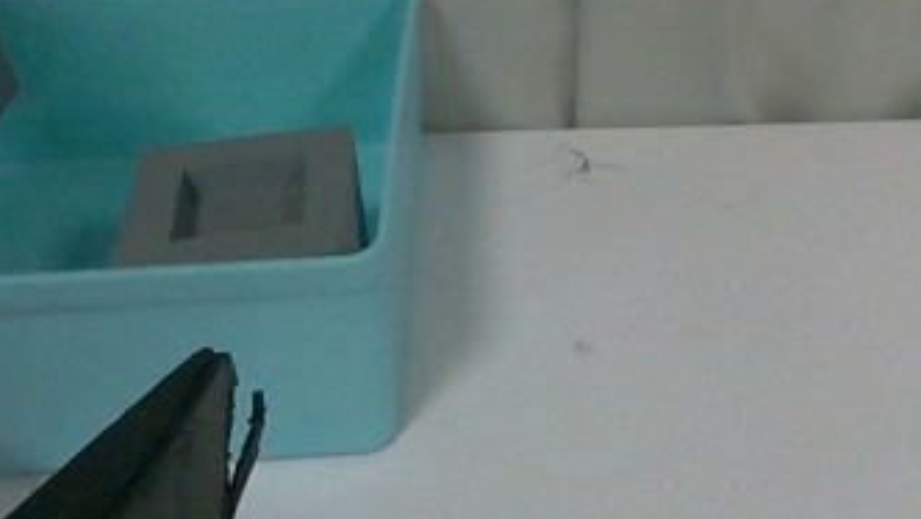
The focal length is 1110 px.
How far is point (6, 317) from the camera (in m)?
0.370
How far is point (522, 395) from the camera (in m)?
0.453
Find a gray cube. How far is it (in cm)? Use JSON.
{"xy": [264, 195], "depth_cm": 44.9}
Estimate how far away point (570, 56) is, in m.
0.603
